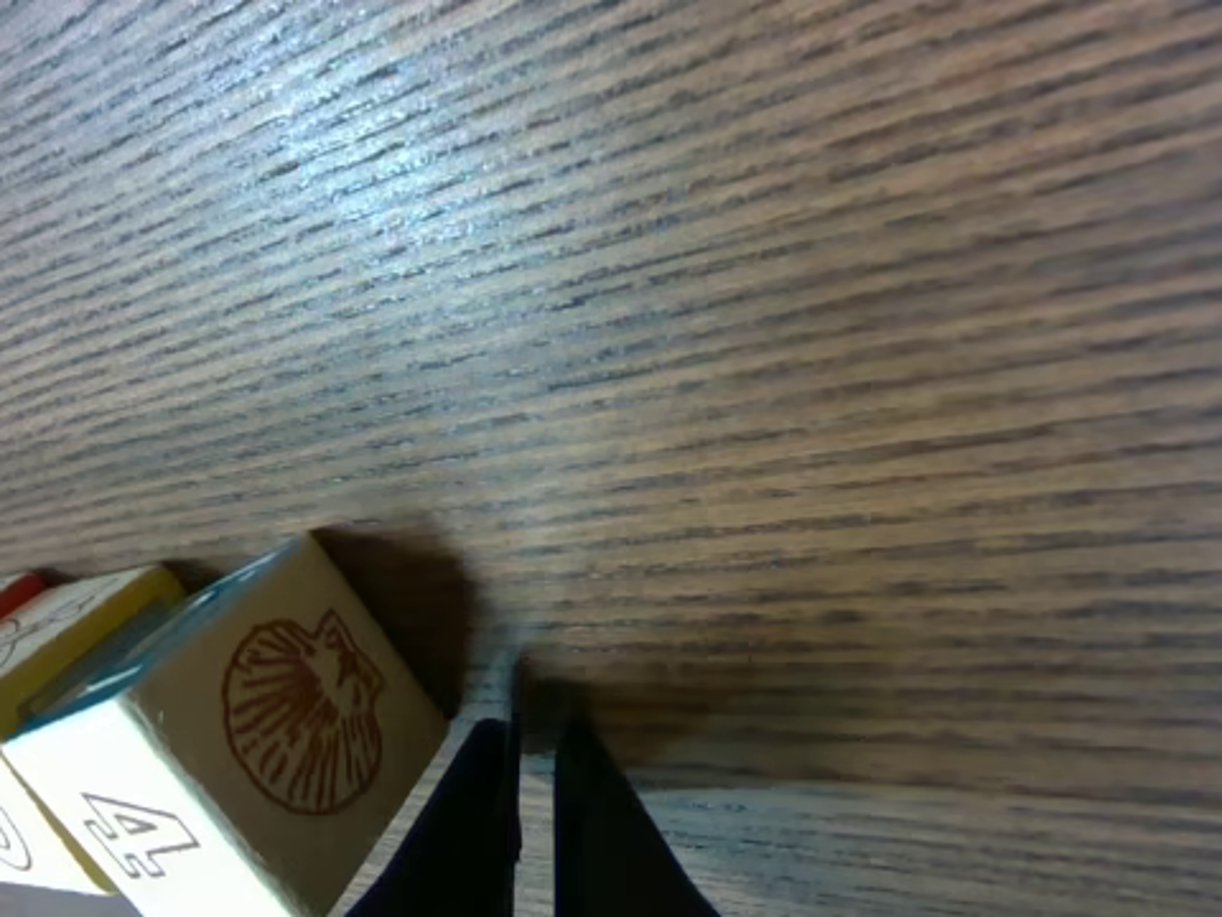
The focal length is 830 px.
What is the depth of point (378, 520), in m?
0.094
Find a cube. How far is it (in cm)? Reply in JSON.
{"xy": [225, 762], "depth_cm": 8.2}
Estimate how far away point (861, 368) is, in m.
0.065
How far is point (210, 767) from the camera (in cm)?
8.0
